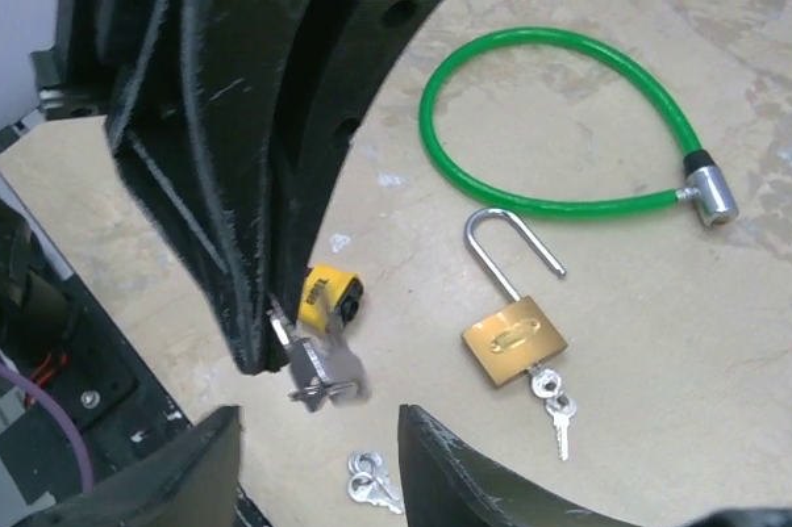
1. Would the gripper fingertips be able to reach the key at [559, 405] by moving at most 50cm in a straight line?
yes
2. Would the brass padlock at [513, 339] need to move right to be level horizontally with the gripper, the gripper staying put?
no
